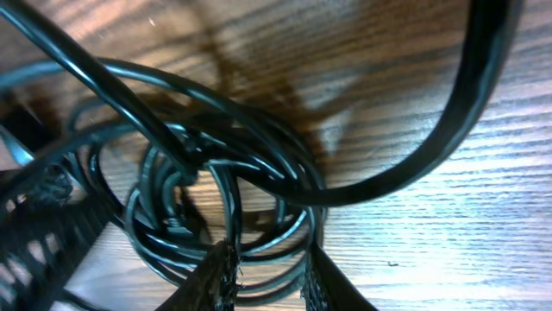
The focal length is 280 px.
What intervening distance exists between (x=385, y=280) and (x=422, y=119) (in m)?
0.08

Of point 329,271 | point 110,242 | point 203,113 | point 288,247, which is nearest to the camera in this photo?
point 329,271

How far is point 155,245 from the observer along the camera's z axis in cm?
13.3

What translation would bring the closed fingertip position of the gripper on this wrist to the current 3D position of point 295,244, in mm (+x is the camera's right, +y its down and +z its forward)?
(9, 3, 25)

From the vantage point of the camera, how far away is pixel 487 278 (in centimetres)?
10.4

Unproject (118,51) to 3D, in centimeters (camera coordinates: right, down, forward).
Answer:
(-5.2, -3.4, 9.3)

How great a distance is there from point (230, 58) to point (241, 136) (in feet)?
0.08

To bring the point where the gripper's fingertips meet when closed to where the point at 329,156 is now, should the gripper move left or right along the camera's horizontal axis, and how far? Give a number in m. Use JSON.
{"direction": "right", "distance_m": 0.019}

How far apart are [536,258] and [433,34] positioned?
84 millimetres

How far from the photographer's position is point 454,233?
9.6cm

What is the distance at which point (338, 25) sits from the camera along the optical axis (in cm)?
6.9

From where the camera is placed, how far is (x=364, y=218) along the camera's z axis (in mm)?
105

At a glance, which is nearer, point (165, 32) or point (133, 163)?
point (165, 32)

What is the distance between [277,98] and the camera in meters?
0.09

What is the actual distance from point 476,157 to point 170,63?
9.6cm

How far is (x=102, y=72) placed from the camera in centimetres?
6.2

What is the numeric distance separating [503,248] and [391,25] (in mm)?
84

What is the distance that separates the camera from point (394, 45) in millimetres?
68

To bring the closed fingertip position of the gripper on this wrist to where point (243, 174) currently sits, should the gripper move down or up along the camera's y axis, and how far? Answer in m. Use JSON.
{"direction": "up", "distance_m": 0.028}

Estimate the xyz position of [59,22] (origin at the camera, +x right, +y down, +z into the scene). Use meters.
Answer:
(-0.072, -0.044, 0.094)

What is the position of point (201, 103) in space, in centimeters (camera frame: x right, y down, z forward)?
(-2.4, -1.7, 9.4)

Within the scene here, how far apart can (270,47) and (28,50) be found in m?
0.10

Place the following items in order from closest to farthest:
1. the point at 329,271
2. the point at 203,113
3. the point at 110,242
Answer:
the point at 329,271 < the point at 203,113 < the point at 110,242

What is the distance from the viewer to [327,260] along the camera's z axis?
7.8cm

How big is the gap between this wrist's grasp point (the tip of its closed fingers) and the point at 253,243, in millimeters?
25

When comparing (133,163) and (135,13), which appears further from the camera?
(133,163)
